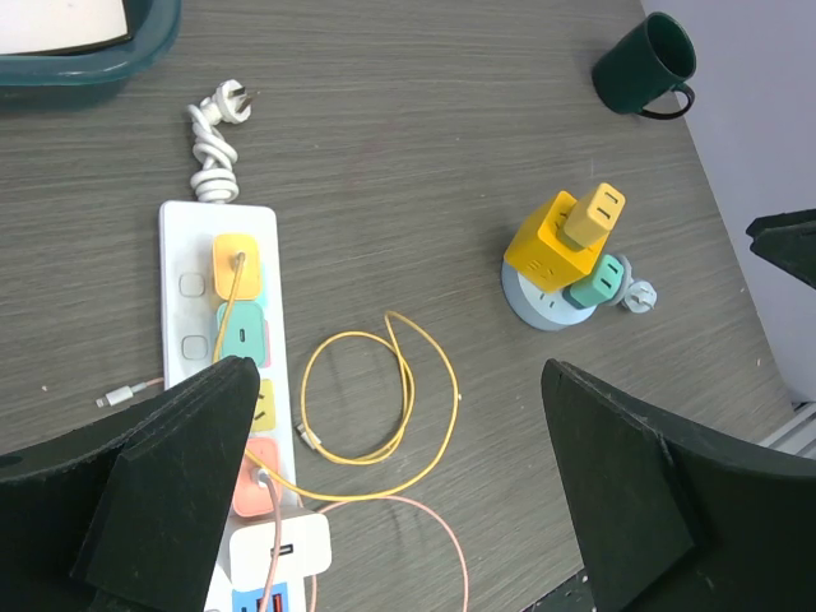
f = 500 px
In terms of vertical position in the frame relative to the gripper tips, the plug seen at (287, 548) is further down.
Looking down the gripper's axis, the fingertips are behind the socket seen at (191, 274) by 14.9 cm.
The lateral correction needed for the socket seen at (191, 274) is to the left.
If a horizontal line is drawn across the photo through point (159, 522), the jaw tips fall above it.
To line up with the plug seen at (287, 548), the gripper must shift left.
